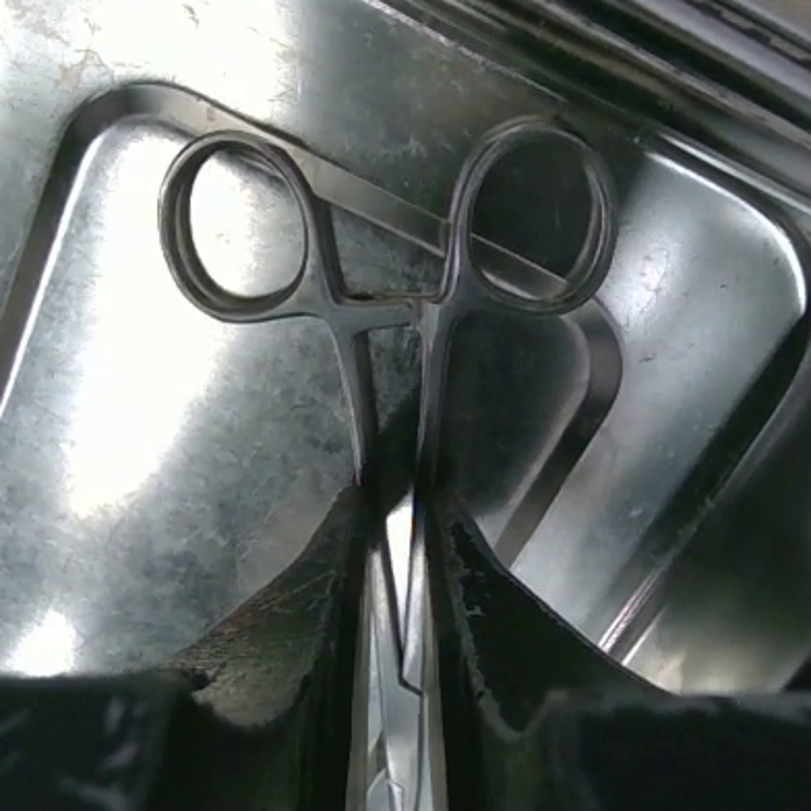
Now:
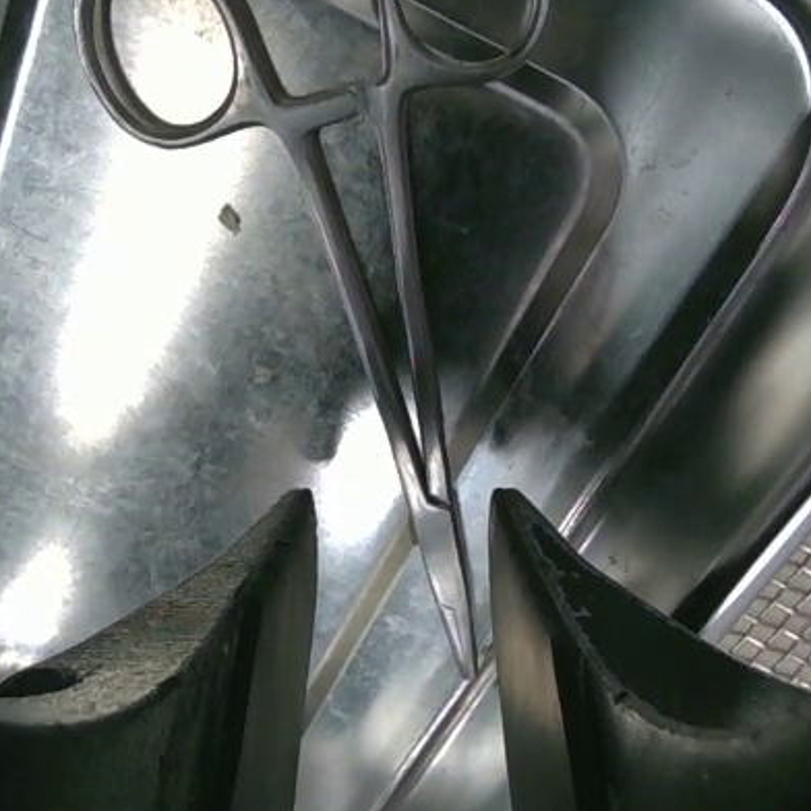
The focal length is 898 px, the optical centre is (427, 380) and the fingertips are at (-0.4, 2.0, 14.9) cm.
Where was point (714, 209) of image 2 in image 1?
[713, 399]
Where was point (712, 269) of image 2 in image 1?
[712, 454]
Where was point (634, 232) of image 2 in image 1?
[633, 419]
